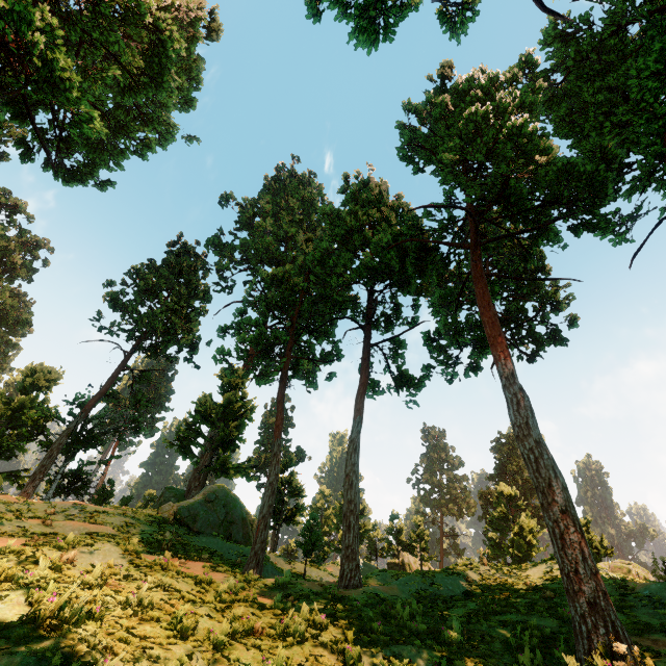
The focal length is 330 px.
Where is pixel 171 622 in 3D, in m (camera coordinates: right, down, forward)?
(-3.19, 5.71, 6.56)

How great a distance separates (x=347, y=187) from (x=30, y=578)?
101ft

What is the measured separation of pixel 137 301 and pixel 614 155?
35862 millimetres

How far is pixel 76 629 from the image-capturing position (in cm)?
490

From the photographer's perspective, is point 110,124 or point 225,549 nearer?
point 225,549

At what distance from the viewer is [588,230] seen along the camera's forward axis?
52.0 feet

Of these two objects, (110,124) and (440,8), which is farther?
(110,124)

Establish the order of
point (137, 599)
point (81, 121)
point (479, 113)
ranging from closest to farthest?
point (137, 599), point (81, 121), point (479, 113)

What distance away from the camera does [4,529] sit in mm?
11406

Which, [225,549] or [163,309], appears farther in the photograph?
[163,309]

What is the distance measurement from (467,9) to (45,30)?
43.5 ft

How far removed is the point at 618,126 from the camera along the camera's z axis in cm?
1711

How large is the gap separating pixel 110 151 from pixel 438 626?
2901cm

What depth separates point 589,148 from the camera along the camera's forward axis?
15898 mm

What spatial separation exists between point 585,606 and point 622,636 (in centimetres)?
67

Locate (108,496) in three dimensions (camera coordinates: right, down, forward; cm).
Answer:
(-1968, 1438, 2922)

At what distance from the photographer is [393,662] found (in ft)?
23.4

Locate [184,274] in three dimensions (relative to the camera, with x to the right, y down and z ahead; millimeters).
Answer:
(-16170, -6411, 36312)

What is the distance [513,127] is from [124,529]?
24.3m

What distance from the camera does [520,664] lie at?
7.45 meters

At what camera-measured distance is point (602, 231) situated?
16188 millimetres

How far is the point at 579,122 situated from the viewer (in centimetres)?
1812

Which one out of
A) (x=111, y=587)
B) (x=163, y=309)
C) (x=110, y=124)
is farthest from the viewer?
(x=163, y=309)
